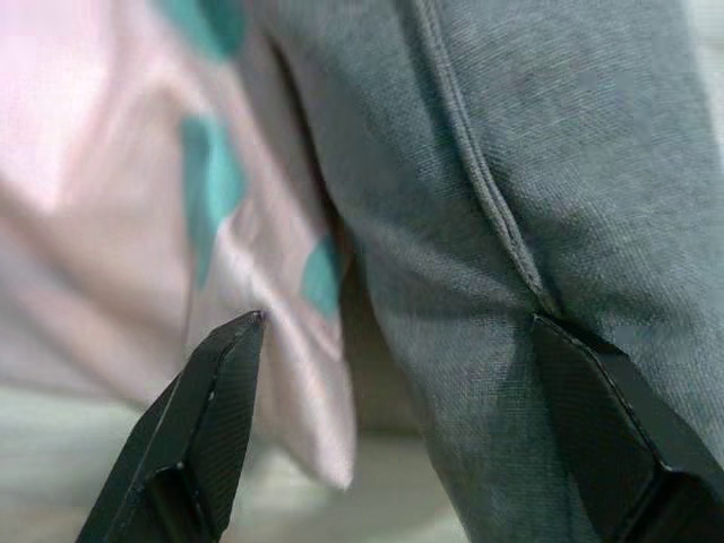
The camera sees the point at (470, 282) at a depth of 112 millimetres.
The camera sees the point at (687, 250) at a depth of 91 millimetres.
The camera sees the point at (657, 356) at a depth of 94 millimetres.
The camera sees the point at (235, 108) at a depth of 135 millimetres.
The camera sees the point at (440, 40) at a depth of 89 millimetres.
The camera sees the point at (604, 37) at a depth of 89 millimetres.
